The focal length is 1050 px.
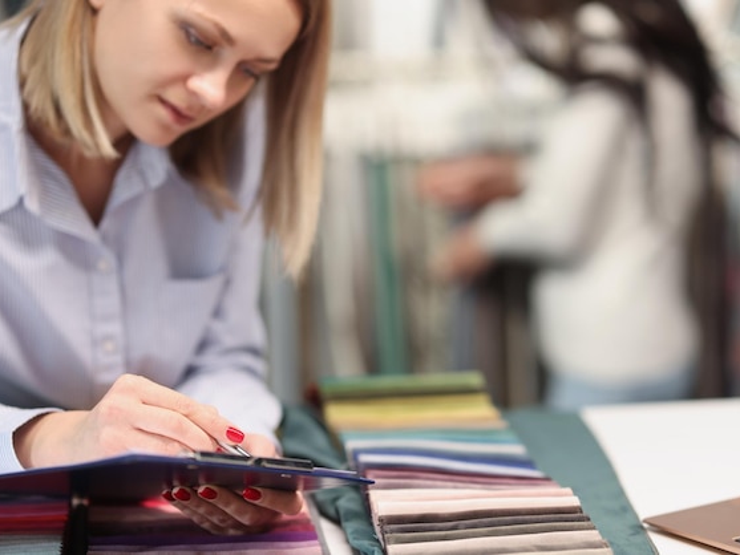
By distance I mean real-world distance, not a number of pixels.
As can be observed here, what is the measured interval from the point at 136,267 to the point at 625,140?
134 centimetres

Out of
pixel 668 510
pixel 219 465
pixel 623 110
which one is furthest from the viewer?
pixel 623 110

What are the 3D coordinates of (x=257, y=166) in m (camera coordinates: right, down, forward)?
(-0.15, -0.15, 1.37)

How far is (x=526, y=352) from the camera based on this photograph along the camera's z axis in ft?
8.08

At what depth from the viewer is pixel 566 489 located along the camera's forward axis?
109 cm

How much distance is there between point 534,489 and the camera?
110cm

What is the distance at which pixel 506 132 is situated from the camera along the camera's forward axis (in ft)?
7.87

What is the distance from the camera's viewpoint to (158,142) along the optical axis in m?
1.18

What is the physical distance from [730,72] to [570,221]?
570 mm

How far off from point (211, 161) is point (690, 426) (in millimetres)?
739

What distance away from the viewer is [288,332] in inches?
92.7

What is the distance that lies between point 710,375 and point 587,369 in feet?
1.03

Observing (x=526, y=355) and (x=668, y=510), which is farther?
(x=526, y=355)

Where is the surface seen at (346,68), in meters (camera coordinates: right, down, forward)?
(-0.05, -0.47, 2.37)

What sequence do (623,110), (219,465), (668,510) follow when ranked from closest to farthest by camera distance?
(219,465) → (668,510) → (623,110)

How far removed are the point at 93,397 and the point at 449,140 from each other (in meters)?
1.31

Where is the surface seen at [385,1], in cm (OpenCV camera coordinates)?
(4, -63, 239)

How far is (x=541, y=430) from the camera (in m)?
1.42

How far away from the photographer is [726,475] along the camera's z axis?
4.02ft

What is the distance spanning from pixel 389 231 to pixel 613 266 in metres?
0.51

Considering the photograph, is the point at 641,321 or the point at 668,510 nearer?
the point at 668,510

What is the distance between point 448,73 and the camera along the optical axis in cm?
239

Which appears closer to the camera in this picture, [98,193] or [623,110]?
[98,193]
